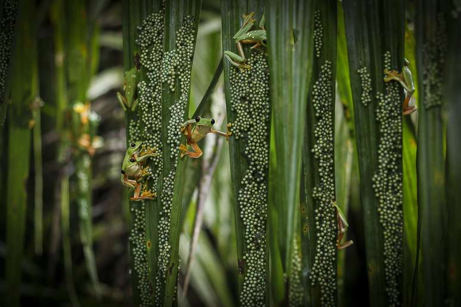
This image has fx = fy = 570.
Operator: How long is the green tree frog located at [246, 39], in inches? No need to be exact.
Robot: 3
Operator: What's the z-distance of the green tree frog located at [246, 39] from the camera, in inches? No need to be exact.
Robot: 29
